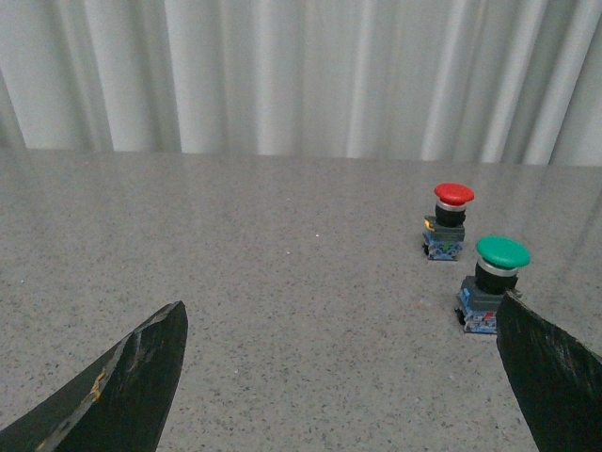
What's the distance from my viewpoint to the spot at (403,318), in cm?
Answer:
Depth: 32.0 cm.
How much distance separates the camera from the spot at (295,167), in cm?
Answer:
Somewhere near 66.5 cm.
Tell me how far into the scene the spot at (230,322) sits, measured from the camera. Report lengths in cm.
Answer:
That's 31.3 cm.
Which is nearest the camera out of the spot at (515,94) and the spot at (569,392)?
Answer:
The spot at (569,392) is closer.
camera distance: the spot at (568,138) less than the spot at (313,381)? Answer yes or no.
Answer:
no
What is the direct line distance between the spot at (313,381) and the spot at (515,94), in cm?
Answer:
Roughly 61.9 cm.
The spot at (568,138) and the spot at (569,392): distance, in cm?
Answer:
The distance is about 76.4 cm.
